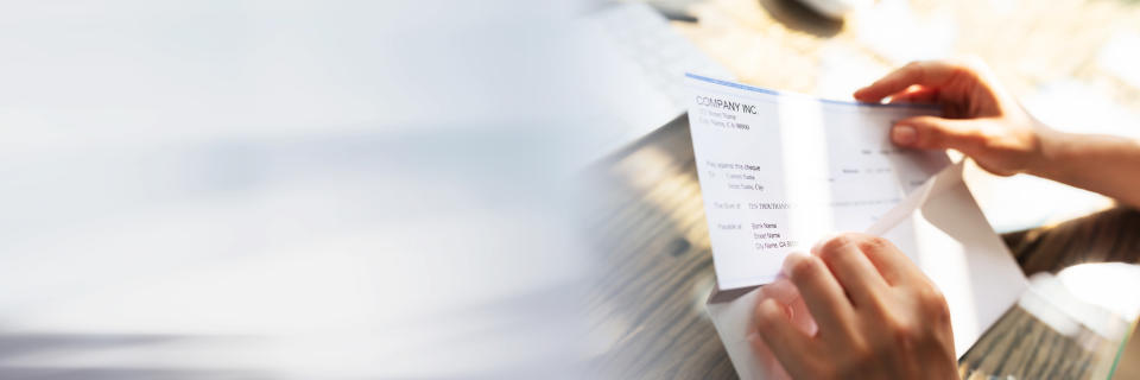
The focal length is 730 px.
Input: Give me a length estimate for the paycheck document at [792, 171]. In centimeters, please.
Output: 19.5 cm
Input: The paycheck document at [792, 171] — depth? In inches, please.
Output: 23.5 in
